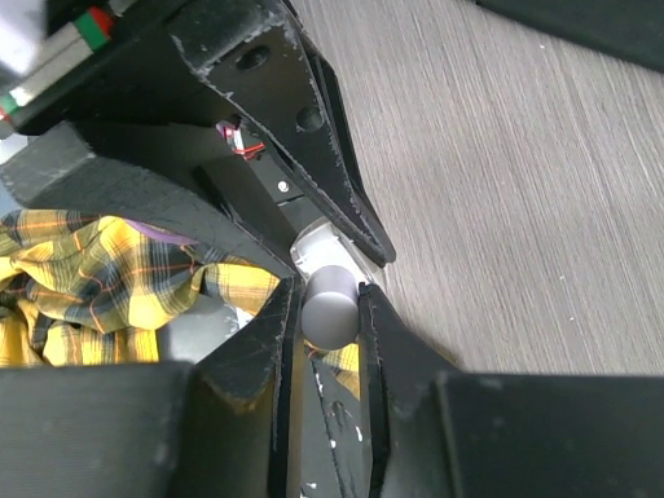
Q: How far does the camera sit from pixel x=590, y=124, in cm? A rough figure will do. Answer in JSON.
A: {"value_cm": 42}
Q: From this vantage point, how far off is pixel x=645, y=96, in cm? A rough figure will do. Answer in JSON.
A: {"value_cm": 40}
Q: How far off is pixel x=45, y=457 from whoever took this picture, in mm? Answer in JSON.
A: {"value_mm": 32}
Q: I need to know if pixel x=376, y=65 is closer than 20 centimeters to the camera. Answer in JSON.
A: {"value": false}
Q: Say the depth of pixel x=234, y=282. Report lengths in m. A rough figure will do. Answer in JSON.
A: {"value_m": 0.45}
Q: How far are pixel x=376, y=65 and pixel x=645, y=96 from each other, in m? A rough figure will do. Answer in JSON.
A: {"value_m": 0.24}
